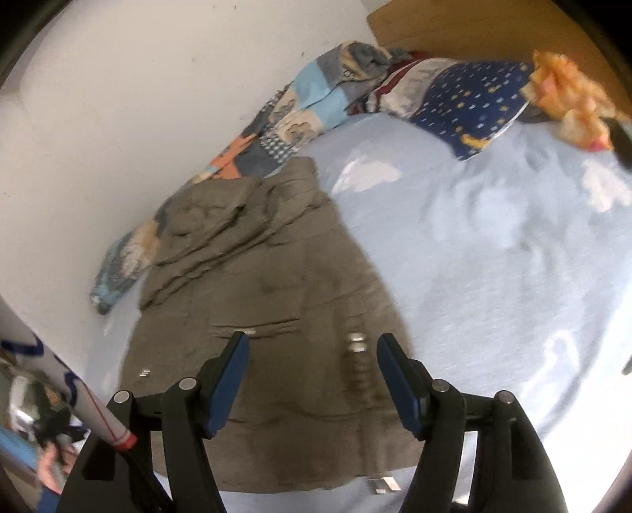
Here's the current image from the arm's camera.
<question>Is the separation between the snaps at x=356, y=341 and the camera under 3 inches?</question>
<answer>Nope.</answer>
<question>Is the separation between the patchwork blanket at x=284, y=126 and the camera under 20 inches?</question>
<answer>Nope.</answer>
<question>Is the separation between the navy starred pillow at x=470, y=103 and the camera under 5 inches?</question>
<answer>Nope.</answer>
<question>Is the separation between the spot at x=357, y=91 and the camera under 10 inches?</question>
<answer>Nope.</answer>
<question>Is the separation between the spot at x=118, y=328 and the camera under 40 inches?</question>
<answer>Yep.</answer>
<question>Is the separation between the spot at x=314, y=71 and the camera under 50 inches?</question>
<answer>Yep.</answer>
